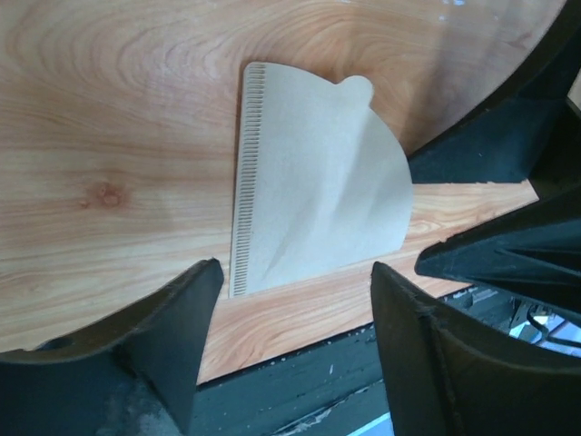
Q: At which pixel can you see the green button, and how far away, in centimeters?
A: I don't see the green button anywhere in the frame.
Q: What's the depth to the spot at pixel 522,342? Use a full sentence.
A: The z-distance from the camera to the spot at pixel 522,342 is 7.6 centimeters.
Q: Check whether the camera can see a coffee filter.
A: yep
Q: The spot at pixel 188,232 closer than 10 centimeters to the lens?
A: nope
